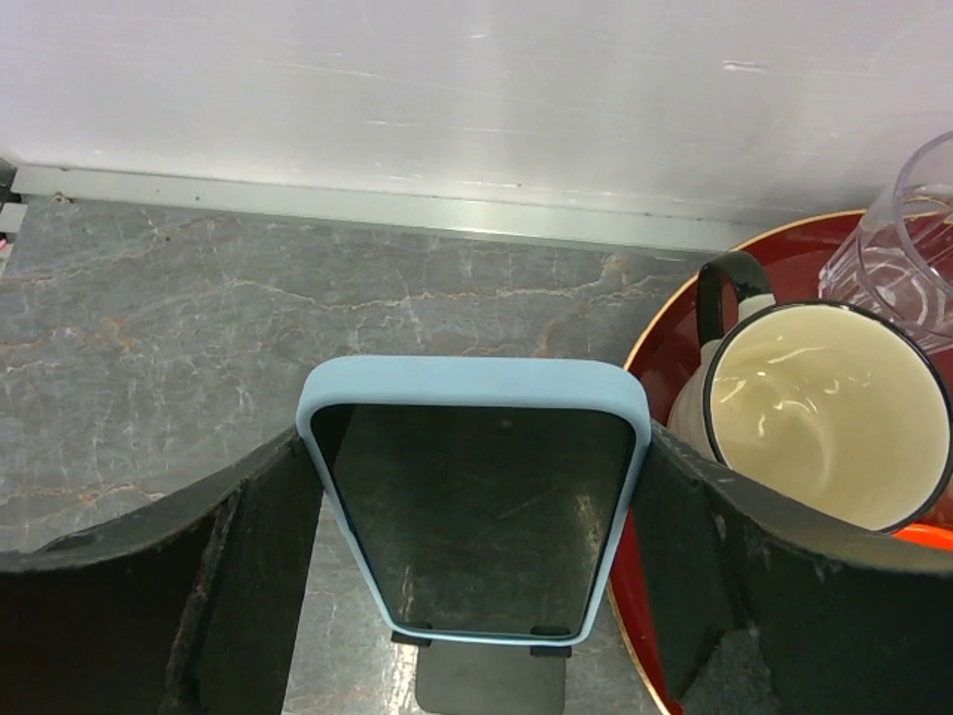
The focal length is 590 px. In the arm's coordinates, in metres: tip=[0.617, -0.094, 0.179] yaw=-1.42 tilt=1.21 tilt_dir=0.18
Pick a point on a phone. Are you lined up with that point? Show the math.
Phone: at (478, 475)
Going straight down, the gripper lands at: (478, 432)
Error right in the picture ≈ 0.001 m
Error up in the picture ≈ -0.013 m
Picture right, in the arm's axes = (cos(yaw), sin(yaw)) = (cos(-1.42), sin(-1.42)) = (0.150, -0.989)
Picture up, in the arm's axes = (-sin(yaw), cos(yaw)) = (0.989, 0.150)
Move = error right × picture right + error up × picture up = 0.001 × (0.150, -0.989) + (-0.013) × (0.989, 0.150) = (-0.013, -0.003) m
New position = tip + move = (0.617, -0.094) + (-0.013, -0.003) = (0.604, -0.097) m
Length of the move = √((-0.013)² + (-0.003)²) = 0.013 m
Lined up (within 0.02 m)? 0.013 < 0.02, so yes
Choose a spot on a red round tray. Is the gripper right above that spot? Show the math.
Red round tray: at (792, 252)
Going straight down, the gripper lands at: (478, 432)
Error right in the picture ≈ 0.156 m
Error up in the picture ≈ 0.124 m
Picture right, in the arm's axes = (cos(yaw), sin(yaw)) = (cos(-1.42), sin(-1.42)) = (0.150, -0.989)
Picture up, in the arm's axes = (-sin(yaw), cos(yaw)) = (0.989, 0.150)
Move = error right × picture right + error up × picture up = 0.156 × (0.150, -0.989) + 0.124 × (0.989, 0.150) = (0.146, -0.136) m
New position = tip + move = (0.617, -0.094) + (0.146, -0.136) = (0.763, -0.230) m
Length of the move = √(0.146² + (-0.136)²) = 0.200 m
Lined up (within 0.02 m)? 0.200 ≥ 0.02, so no
